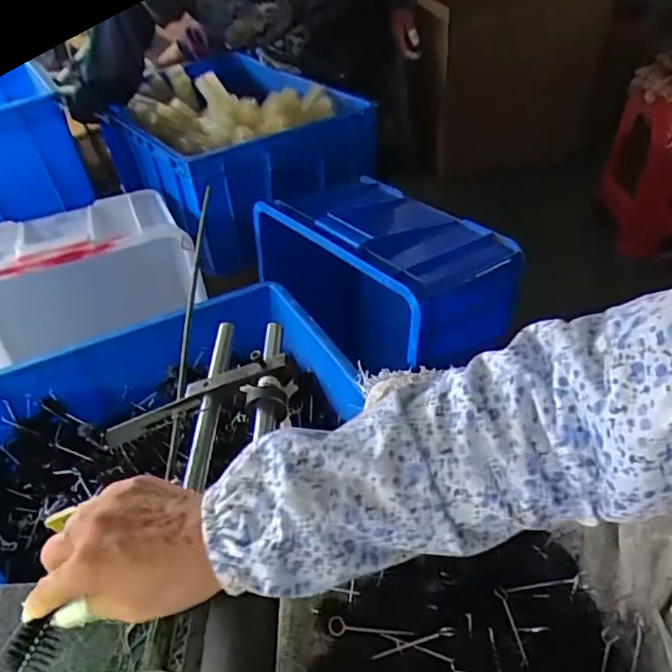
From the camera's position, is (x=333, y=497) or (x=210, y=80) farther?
(x=210, y=80)

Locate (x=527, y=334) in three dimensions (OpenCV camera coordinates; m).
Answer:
(0.108, -0.001, 0.327)

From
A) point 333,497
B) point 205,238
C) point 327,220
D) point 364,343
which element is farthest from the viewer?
point 364,343

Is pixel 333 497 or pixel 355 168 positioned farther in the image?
pixel 355 168

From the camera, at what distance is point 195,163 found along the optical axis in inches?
37.06

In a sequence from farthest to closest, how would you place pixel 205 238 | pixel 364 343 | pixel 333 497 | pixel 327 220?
pixel 364 343 → pixel 205 238 → pixel 327 220 → pixel 333 497

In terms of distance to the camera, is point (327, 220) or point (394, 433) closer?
point (394, 433)

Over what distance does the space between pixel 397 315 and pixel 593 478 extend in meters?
0.90

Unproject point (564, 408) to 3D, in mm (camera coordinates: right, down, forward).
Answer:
(112, 36, 285)

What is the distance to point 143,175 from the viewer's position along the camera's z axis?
1.13m

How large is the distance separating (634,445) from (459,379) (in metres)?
0.10

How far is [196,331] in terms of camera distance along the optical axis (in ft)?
3.02

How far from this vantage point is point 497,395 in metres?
0.31

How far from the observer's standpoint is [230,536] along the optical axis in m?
0.30

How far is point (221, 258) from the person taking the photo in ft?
3.46

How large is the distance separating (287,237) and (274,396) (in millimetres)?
628

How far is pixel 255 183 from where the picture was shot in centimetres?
100.1

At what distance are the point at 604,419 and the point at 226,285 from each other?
2.974 feet

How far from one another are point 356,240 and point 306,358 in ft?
0.64

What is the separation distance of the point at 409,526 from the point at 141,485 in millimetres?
157

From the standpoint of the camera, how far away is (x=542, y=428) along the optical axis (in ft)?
0.96

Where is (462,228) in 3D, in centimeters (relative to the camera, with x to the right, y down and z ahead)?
(20.0, -17.0, 92.0)

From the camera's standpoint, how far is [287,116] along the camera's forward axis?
1.09 m
